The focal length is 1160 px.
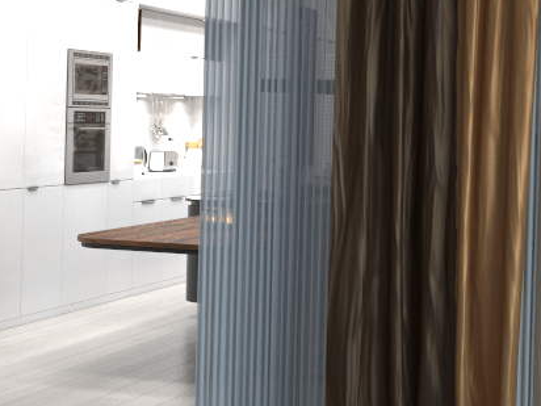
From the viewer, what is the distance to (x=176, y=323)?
28.0ft

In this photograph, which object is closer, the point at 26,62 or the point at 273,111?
the point at 273,111

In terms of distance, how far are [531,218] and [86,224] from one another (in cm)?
600

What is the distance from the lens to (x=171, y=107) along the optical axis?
37.1ft

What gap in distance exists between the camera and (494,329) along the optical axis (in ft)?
11.7

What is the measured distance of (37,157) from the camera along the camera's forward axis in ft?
27.9

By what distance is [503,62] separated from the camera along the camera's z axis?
11.6 feet

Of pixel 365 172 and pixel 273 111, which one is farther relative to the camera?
pixel 273 111

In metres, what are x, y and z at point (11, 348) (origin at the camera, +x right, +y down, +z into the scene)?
(-1.60, 0.90, 7.64)

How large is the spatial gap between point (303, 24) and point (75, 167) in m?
5.23

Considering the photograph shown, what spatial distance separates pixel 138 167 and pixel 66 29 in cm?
157

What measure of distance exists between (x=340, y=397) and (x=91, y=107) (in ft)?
19.0

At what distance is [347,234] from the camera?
3.65m

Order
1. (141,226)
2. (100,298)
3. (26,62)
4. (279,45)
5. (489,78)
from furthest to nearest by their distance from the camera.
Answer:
(100,298) > (26,62) > (141,226) > (279,45) > (489,78)

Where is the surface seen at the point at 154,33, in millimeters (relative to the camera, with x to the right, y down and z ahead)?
(-1010, -1486, 10306)

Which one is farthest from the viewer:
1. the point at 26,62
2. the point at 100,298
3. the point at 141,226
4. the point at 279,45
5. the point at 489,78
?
the point at 100,298

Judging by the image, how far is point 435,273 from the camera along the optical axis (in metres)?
3.62

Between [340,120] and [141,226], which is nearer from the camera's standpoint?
[340,120]

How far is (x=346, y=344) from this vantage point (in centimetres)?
365

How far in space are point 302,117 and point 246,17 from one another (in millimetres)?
392

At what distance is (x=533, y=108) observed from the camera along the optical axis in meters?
3.52

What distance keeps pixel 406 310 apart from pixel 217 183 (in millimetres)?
795

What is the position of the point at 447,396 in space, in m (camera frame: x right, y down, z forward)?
(0.55, 0.60, 3.64)
